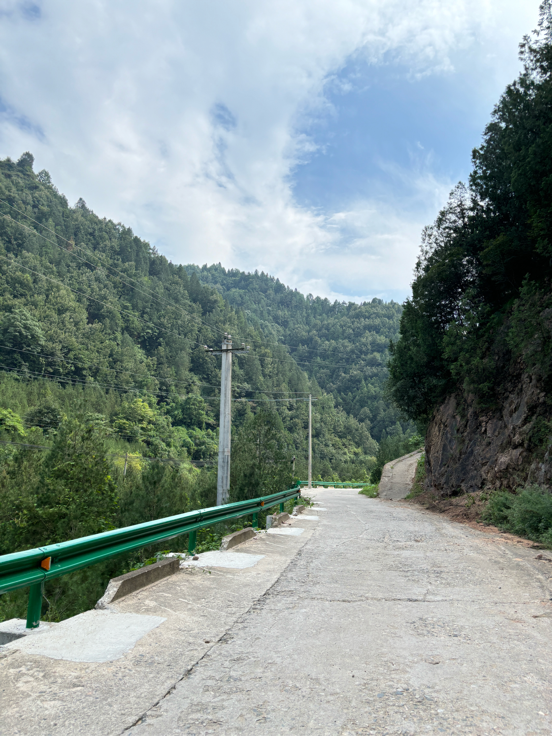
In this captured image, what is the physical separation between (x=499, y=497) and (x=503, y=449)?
383 centimetres

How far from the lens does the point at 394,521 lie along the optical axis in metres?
14.0

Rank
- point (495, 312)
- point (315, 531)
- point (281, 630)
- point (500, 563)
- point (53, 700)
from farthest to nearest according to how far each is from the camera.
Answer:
1. point (495, 312)
2. point (315, 531)
3. point (500, 563)
4. point (281, 630)
5. point (53, 700)

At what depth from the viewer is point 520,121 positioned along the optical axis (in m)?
16.1

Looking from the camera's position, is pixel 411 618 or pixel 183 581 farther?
pixel 183 581

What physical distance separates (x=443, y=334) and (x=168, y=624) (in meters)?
21.4

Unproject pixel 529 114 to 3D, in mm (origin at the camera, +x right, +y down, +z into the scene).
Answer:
(8313, -8318, 15898)

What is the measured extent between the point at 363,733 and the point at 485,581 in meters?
4.38

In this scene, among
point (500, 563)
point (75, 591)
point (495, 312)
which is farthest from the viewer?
point (495, 312)

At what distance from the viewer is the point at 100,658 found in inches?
133

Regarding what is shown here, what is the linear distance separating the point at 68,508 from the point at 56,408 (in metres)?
53.3

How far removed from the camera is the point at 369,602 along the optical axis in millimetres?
5121

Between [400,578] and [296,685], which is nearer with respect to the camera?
[296,685]

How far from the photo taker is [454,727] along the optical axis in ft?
8.46

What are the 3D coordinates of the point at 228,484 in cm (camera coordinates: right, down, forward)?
(-195, 475, 1986)

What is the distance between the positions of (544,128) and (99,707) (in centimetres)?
1744

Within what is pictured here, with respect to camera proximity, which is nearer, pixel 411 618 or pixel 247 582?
pixel 411 618

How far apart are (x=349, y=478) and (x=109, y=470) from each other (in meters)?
63.0

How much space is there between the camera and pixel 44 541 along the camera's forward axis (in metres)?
13.7

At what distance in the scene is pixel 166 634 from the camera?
395cm

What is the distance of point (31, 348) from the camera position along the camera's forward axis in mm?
78375

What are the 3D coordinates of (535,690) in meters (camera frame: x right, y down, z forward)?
(1.62, 2.02, 3.04)

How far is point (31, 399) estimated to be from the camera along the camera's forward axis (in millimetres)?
71250
